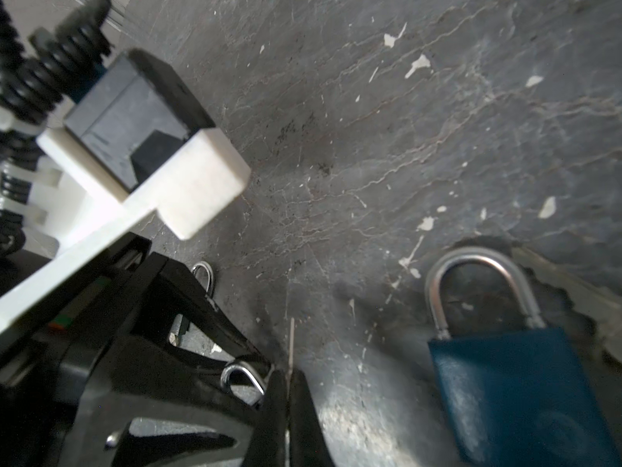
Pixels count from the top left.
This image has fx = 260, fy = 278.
The real-world distance between the spot at pixel x=327, y=97 and the spot at pixel x=324, y=190 is approximately 5.5 cm.
The real-world distance between the spot at pixel x=110, y=295 and the spot at pixel x=290, y=231 is approximately 9.4 cm.
The real-world distance between the spot at pixel x=584, y=381 and the spot at pixel x=49, y=330 is approximately 16.3 cm.
Of the two, the spot at pixel x=152, y=106 and the spot at pixel x=290, y=231, the one nearest the camera is the spot at pixel x=152, y=106.
The z-distance from the camera to the spot at pixel x=324, y=190 is 15.0 cm.
Out of the spot at pixel x=49, y=330 and the spot at pixel x=110, y=295, the one further from the camera is the spot at pixel x=110, y=295.
